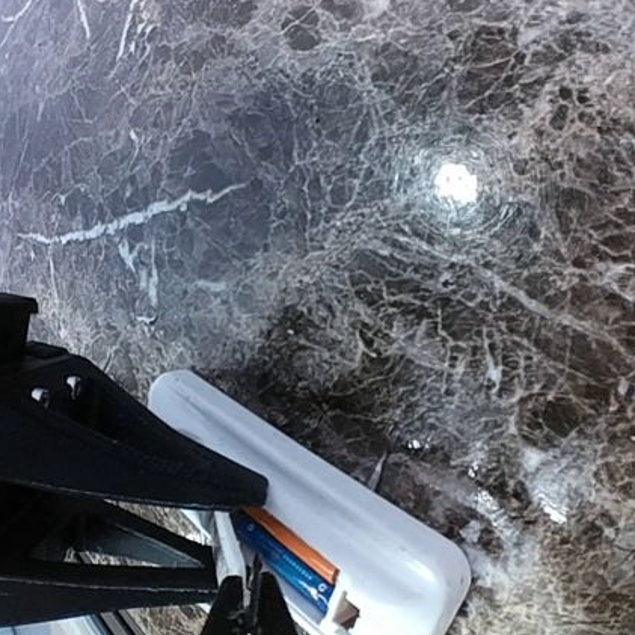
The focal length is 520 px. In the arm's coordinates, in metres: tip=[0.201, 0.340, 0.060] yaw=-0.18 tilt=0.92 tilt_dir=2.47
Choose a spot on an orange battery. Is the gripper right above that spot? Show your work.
Orange battery: at (315, 561)
Where the gripper would land: (353, 543)
Offset right in the image ~ -0.011 m
Offset up in the image ~ -0.008 m
Image right, in the arm's axes = (cos(yaw), sin(yaw)) = (cos(-0.18), sin(-0.18)) = (0.984, -0.179)
Image up, in the arm's axes = (-sin(yaw), cos(yaw)) = (0.179, 0.984)
Move = offset right * image right + offset up * image up = -0.011 * (0.984, -0.179) + (-0.008) * (0.179, 0.984) = (-0.012, -0.006) m
Target = tip + move = (0.201, 0.340) + (-0.012, -0.006) = (0.189, 0.334) m
Length of the move = sqrt((-0.012)**2 + (-0.006)**2) = 0.013 m
Lined up (within 0.02 m)? 0.013 < 0.02, so yes
